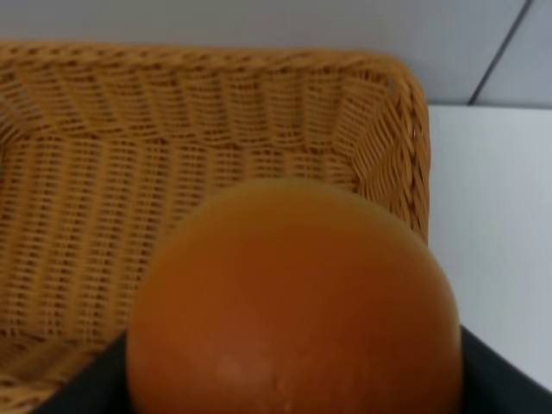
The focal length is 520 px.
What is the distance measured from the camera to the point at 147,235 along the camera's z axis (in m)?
0.34

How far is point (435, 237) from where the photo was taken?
0.34 metres

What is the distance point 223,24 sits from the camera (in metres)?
0.32

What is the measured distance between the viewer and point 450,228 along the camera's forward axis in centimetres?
33.8

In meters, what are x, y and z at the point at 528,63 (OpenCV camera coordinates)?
(0.155, -0.091, 0.323)

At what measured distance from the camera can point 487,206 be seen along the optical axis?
33.9 centimetres

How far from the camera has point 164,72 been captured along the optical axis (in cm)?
31.5

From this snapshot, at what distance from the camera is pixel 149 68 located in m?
0.32

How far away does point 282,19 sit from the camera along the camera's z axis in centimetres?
31.1

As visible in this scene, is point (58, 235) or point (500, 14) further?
point (58, 235)

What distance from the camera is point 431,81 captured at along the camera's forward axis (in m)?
0.35

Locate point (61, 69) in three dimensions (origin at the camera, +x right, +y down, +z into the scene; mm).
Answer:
(-130, -86, 320)

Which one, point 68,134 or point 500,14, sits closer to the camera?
point 500,14

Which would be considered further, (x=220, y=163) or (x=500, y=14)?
(x=220, y=163)

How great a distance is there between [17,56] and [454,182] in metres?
0.28

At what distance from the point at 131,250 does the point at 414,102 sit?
0.657 feet

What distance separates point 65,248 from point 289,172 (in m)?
0.16

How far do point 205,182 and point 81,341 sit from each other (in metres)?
0.13

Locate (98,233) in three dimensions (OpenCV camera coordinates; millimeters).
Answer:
(-118, 15, 348)

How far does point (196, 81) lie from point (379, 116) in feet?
0.38

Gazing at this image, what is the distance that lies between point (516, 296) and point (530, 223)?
48 mm
